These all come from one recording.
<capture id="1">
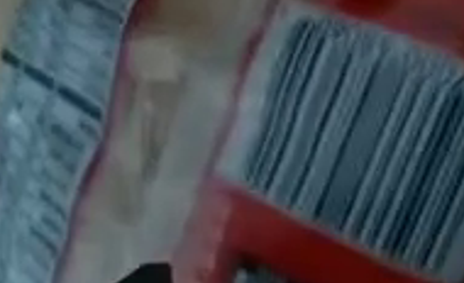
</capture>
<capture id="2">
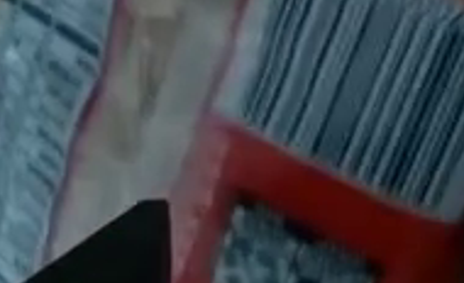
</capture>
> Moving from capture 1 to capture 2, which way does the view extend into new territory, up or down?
down
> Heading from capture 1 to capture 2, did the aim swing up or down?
down
